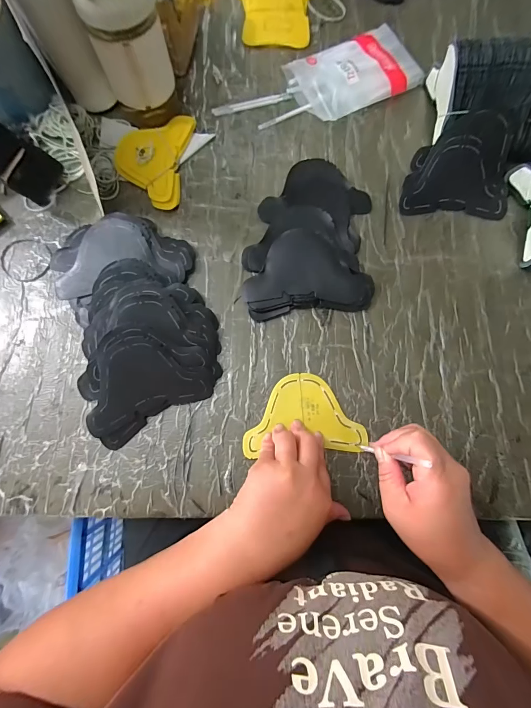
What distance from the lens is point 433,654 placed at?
0.194 meters

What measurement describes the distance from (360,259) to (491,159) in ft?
0.690

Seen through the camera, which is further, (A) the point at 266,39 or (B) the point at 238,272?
(A) the point at 266,39

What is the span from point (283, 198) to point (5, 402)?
0.410m

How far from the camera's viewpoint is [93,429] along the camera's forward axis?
34.6 centimetres

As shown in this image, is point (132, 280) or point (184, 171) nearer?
point (132, 280)

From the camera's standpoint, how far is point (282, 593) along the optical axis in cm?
23.7

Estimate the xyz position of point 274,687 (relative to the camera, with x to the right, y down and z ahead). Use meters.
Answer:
(0.005, 0.188, 0.180)

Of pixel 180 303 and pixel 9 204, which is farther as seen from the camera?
pixel 9 204

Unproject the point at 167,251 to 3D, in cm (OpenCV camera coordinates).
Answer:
(-12.0, -12.6, 39.2)

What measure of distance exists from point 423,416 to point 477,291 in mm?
172

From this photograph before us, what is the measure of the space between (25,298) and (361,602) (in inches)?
18.34

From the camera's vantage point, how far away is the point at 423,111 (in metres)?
0.451

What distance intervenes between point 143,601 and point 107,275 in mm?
317

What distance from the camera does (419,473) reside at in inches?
10.23

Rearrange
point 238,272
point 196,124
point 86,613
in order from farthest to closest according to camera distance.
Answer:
point 196,124 → point 238,272 → point 86,613

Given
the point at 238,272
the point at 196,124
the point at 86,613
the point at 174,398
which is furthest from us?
the point at 196,124

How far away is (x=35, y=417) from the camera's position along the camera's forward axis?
1.186ft

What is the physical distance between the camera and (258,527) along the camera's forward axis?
0.863 ft

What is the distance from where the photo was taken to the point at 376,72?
438 mm

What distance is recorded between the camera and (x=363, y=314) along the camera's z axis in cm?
39.2

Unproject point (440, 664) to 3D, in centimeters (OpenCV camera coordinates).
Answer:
(10.4, 18.4, 19.0)

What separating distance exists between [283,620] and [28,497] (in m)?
0.292
